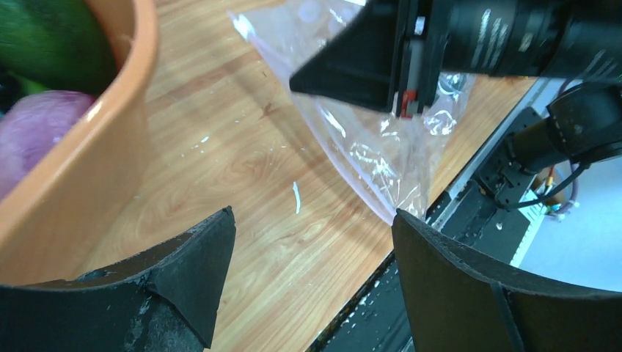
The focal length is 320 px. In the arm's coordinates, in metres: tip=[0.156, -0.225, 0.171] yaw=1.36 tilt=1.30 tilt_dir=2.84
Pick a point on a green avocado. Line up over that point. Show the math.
Green avocado: pixel (55, 45)
Going straight down, the gripper lands at: (256, 261)
Error right in the picture ≈ -0.134 m
Error up in the picture ≈ 0.082 m
Picture right, in the arm's axes = (cos(yaw), sin(yaw)) = (cos(1.36), sin(1.36)) = (0.209, 0.978)
Picture up, in the arm's axes = (-sin(yaw), cos(yaw)) = (-0.978, 0.209)
Move = error right × picture right + error up × picture up = -0.134 × (0.209, 0.978) + 0.082 × (-0.978, 0.209) = (-0.108, -0.114) m
New position = tip + move = (0.156, -0.225) + (-0.108, -0.114) = (0.048, -0.339) m
Distance to move = √((-0.108)² + (-0.114)²) = 0.157 m
Already lined up (within 0.02 m)? 0.157 ≥ 0.02, so no
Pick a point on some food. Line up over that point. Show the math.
Food: pixel (37, 122)
Going straight down, the gripper lands at: (256, 261)
Error right in the picture ≈ -0.130 m
Error up in the picture ≈ 0.038 m
Picture right, in the arm's axes = (cos(yaw), sin(yaw)) = (cos(1.36), sin(1.36)) = (0.209, 0.978)
Picture up, in the arm's axes = (-sin(yaw), cos(yaw)) = (-0.978, 0.209)
Move = error right × picture right + error up × picture up = -0.130 × (0.209, 0.978) + 0.038 × (-0.978, 0.209) = (-0.064, -0.119) m
New position = tip + move = (0.156, -0.225) + (-0.064, -0.119) = (0.092, -0.344) m
Distance to move = √((-0.064)² + (-0.119)²) = 0.135 m
Already lined up (within 0.02 m)? 0.135 ≥ 0.02, so no
